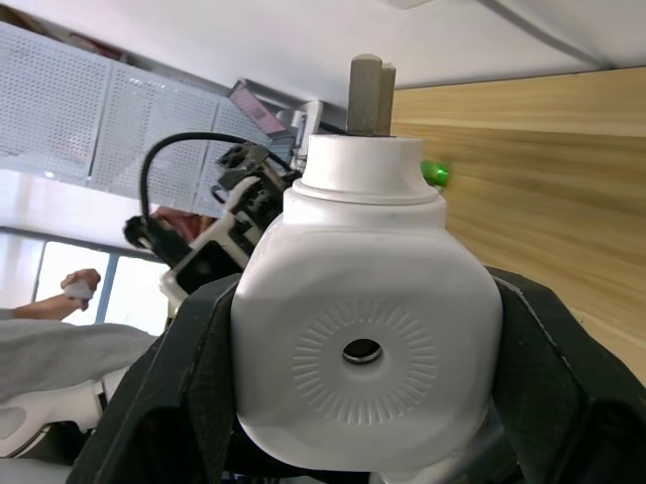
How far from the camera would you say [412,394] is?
84 millimetres

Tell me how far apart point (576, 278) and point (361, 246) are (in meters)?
0.296

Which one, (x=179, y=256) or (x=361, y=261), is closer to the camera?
(x=361, y=261)

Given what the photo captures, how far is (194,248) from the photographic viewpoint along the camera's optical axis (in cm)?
25.1

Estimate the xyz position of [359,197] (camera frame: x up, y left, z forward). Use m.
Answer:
(0.009, -0.007, 0.079)

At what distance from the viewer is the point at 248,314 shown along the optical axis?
77mm

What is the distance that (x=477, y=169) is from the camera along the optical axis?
427mm

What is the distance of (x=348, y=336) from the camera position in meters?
0.080

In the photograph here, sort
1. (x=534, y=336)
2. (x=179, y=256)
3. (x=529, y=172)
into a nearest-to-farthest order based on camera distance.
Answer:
1. (x=534, y=336)
2. (x=179, y=256)
3. (x=529, y=172)

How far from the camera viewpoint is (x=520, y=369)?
74mm

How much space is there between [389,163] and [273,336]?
0.135 feet

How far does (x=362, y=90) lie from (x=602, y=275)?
0.944ft

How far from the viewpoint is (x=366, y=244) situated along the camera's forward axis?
76 mm

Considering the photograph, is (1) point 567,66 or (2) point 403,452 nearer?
(2) point 403,452

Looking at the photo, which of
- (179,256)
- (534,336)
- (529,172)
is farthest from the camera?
(529,172)

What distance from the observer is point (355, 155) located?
78 mm

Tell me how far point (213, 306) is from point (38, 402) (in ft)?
1.240

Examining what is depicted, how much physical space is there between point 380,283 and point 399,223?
0.013 meters

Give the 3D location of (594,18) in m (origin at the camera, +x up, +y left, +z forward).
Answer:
(0.169, -0.202, 0.289)

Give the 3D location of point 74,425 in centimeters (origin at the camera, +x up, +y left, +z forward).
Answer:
(-15.8, 21.8, 34.2)

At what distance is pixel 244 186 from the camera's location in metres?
0.266

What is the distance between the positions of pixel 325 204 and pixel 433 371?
41 millimetres
